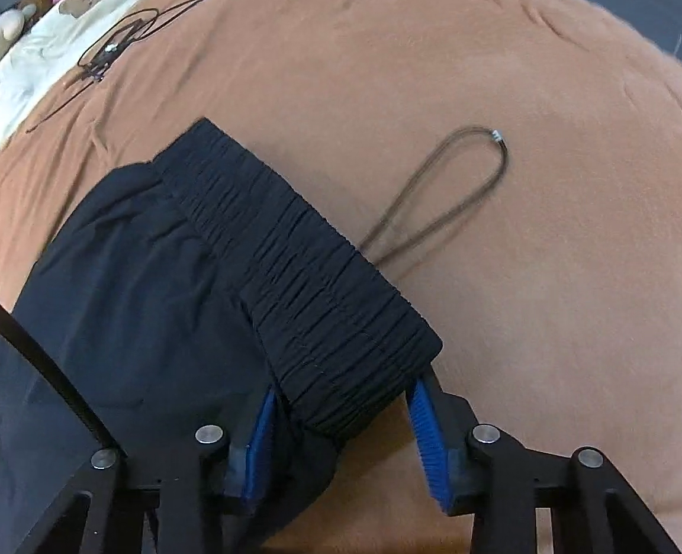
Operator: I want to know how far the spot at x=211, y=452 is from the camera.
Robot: ~7.1cm.
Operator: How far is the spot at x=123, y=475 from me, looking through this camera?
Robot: ~6.3cm.
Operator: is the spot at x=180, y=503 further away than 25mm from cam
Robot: Yep.
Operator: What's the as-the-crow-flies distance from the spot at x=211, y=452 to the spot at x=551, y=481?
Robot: ~7.3cm.
